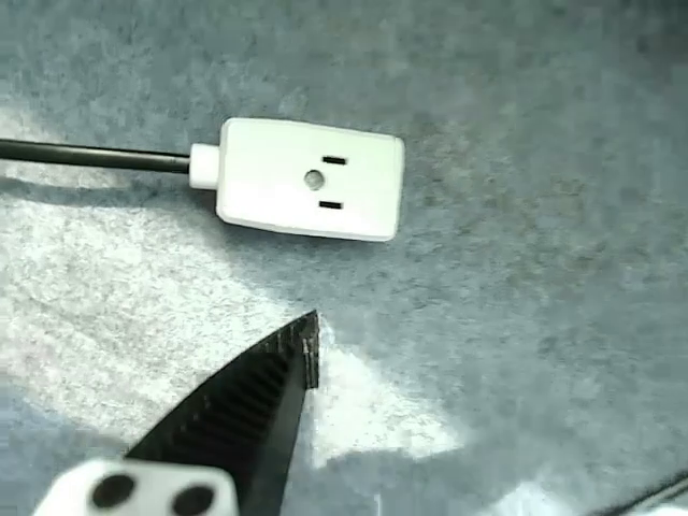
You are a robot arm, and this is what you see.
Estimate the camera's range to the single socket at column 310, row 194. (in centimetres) 12.8
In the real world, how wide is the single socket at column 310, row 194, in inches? 1.1
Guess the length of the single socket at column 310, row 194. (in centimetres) 5.6
